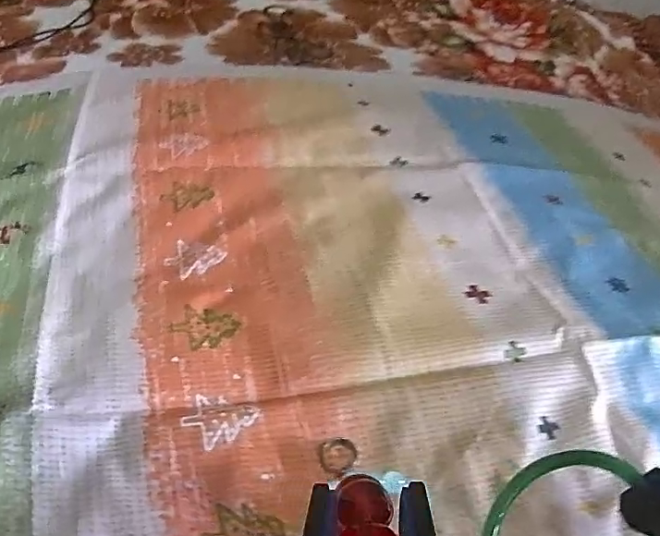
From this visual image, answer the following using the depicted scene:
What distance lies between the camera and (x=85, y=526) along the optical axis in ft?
0.77

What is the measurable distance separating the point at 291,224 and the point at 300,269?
0.165 ft

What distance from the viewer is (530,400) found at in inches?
13.08

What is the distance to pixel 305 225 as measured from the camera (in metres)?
0.43

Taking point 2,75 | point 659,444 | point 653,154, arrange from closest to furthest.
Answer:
point 659,444, point 2,75, point 653,154

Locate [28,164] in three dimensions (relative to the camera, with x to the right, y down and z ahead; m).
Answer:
(-0.258, -0.098, 0.437)

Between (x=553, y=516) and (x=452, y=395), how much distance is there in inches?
3.68

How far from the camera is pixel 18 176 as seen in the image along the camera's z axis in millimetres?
423

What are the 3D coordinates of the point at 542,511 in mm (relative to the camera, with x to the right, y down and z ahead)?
(117, 132, 277)

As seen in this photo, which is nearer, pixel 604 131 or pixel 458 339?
pixel 458 339

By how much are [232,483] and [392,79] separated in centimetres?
53.7

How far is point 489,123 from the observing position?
628mm

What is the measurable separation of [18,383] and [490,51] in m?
0.78

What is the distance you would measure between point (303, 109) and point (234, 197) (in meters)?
0.17

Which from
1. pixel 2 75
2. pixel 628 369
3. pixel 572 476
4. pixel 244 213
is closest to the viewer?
pixel 572 476

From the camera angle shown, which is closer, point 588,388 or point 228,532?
point 228,532

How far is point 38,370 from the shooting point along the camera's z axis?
0.29m

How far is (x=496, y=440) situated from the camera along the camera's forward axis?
30.9 centimetres

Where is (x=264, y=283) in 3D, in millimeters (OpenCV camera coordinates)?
(-43, 10, 378)

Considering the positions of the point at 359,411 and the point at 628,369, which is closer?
the point at 359,411

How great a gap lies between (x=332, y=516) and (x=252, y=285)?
279 millimetres

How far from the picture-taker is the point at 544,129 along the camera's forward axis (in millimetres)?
654

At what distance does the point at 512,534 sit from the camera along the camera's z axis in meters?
0.27
